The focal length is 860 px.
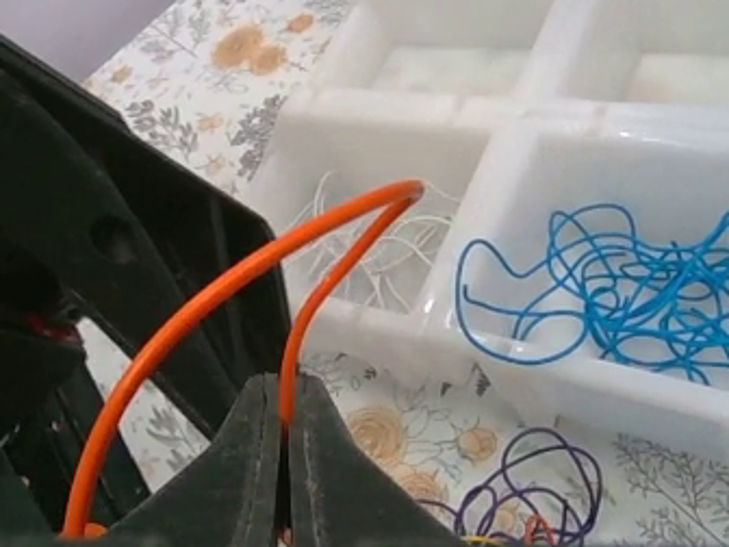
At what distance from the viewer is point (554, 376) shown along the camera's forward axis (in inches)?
13.10

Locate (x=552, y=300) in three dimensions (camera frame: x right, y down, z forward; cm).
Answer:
(9.1, 1.3, 42.5)

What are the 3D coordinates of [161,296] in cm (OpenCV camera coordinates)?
(-3.9, 0.4, 16.1)

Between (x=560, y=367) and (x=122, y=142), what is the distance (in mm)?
213

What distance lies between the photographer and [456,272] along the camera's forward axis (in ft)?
1.218

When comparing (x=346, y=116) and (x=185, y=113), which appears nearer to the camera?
(x=346, y=116)

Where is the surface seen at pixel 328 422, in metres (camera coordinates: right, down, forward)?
(-0.005, 0.020, 0.117)

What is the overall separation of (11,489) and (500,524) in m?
0.237

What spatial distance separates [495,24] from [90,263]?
0.419 meters

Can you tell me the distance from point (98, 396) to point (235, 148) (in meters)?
0.197

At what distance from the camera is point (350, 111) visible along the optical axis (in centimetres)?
45.3

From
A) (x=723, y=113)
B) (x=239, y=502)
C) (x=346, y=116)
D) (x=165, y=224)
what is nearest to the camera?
(x=239, y=502)

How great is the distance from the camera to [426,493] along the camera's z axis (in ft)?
1.341

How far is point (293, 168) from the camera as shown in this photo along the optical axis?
1.686 ft

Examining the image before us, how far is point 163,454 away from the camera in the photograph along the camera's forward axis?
0.482m

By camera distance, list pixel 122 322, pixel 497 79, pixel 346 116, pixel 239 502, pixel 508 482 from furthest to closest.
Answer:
1. pixel 497 79
2. pixel 346 116
3. pixel 508 482
4. pixel 122 322
5. pixel 239 502

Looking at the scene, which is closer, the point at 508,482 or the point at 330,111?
the point at 508,482

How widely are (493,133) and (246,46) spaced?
31.8 centimetres

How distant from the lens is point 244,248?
21.0 centimetres

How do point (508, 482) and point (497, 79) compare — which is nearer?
point (508, 482)

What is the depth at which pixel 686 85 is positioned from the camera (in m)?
0.472

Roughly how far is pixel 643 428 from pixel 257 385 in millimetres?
262

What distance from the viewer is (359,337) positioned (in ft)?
1.292
